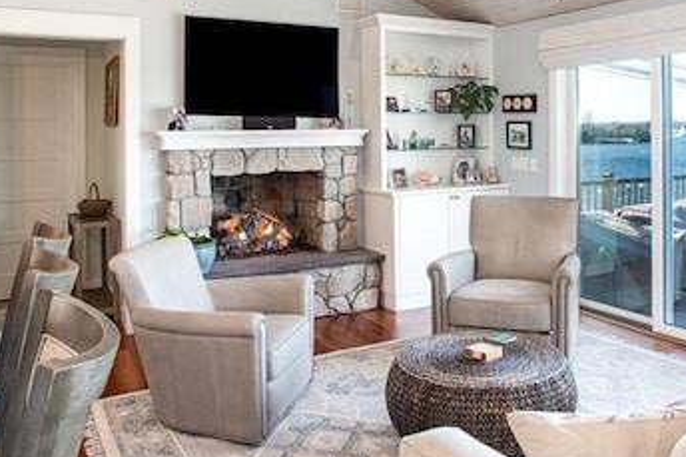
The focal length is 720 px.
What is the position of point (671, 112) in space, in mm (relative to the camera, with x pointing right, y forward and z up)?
(2290, 4809, 807)

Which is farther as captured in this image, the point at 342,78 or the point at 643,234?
the point at 342,78

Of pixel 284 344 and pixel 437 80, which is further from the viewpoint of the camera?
pixel 437 80

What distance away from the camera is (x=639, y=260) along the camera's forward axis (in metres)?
5.21

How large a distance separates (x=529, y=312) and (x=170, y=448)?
6.51ft

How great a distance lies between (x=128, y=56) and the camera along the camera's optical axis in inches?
208

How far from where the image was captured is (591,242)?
570 centimetres

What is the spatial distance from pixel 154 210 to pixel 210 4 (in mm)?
1597

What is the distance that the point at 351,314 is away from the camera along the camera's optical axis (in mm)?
5790

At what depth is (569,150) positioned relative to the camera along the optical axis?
18.8 feet

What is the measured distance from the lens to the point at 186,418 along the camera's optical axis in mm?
3433

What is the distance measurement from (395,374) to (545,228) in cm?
191

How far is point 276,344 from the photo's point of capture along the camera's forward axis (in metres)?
3.43

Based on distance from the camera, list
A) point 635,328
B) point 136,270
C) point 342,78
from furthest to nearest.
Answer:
point 342,78, point 635,328, point 136,270

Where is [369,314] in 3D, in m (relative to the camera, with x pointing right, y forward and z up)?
(0.23, 5.78, -0.68)

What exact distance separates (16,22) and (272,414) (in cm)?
321

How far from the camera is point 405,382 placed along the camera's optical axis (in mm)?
3024

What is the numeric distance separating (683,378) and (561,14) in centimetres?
301

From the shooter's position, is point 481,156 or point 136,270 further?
point 481,156

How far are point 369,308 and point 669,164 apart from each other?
8.41 ft

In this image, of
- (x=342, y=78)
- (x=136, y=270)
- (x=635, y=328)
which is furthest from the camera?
(x=342, y=78)

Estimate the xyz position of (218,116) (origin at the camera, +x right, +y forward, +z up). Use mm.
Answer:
(-930, 5602, 853)

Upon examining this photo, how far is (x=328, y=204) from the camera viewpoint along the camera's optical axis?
6.01 meters
